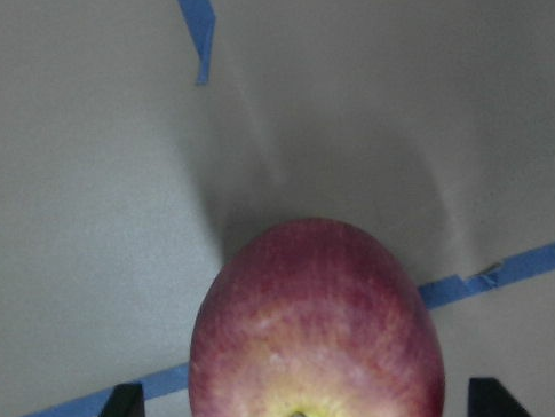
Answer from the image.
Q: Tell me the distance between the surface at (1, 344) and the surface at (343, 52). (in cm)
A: 17.0
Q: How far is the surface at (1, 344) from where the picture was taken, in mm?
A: 207
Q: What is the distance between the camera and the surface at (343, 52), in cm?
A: 17.6
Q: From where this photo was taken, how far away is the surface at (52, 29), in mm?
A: 178
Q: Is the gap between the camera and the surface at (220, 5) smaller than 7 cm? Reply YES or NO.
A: NO
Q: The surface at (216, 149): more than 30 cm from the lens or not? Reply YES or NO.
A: NO
